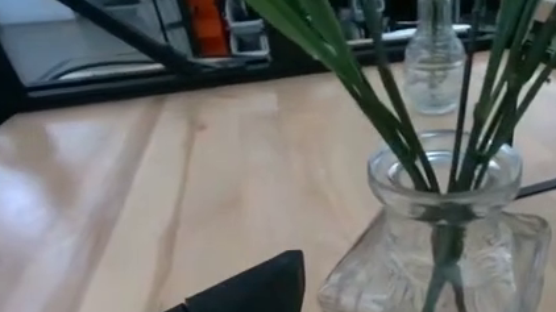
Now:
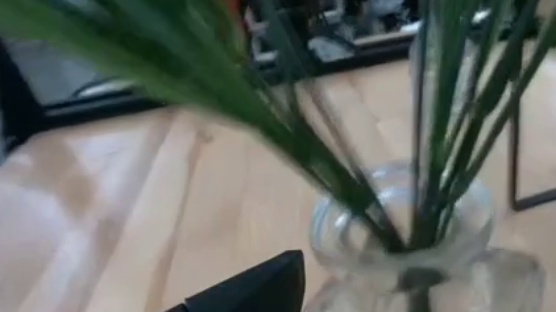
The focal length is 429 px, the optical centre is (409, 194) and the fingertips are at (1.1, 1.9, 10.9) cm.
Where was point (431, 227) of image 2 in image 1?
[467, 179]
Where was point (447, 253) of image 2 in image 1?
[481, 195]
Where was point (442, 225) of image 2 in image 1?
[476, 179]
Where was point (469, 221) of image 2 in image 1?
[502, 174]
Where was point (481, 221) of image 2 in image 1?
[512, 175]
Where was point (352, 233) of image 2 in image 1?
[401, 177]
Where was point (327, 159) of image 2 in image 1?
[382, 113]
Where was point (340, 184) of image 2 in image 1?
[392, 139]
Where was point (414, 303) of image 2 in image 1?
[448, 236]
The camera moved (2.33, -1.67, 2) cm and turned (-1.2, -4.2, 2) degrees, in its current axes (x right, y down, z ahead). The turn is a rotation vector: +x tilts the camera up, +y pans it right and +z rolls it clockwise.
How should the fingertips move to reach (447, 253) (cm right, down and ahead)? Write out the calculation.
Match in image 1: (481, 195)
Lens distortion: small
Corrected for the turn = (481, 195) rotated by (1.2, 4.2, -2) degrees = (514, 183)
Disparity in y = 183 − 253 = -70 px
Pixels from centre = 183 − 194 = -11 px
Depth = (focal length × move down − pixels from centre × move ahead) / disparity = (429 × (-1.67) − (-11) × 2) / (-70) = (-716.43 − (-22)) / (-70) = -694.43 / (-70) = 9.9 cm
Right of the camera = (x − centre x) × depth / focal length = (447 − 409) × 9.9 / 429 = 0.9 cm
Down from the camera = (y − centre y) × depth / focal length = (253 − 194) × 9.9 / 429 = 1.4 cm
Offset = (right, down, depth) − fingertips = (0.9, 1.4, 9.9) − (1.1, 1.9, 10.9) = (-0.2, -0.5, -1.0) cm
Between the fingers? yes
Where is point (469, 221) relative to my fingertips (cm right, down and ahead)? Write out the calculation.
Match in image 1: (502, 174)
Lens distortion: small
Corrected for the turn = (502, 174) rotated by (1.2, 4.2, -2) degrees = (535, 161)
Disparity in x = 535 − 469 = 66 px
Pixels from centre = 535 − 409 = 126 px
Depth = (focal length × move right − pixels from centre × move ahead) / disparity = (429 × 2.33 − 126 × 2) / 66 = (999.57 − 252) / 66 = 747.57 / 66 = 11.3 cm
Right of the camera = (x − centre x) × depth / focal length = (469 − 409) × 11.3 / 429 = 1.6 cm
Down from the camera = (y − centre y) × depth / focal length = (221 − 194) × 11.3 / 429 = 0.7 cm
Offset = (right, down, depth) − fingertips = (1.6, 0.7, 11.3) − (1.1, 1.9, 10.9) = (0.5, -1.2, 0.4) cm
Between the fingers? maybe
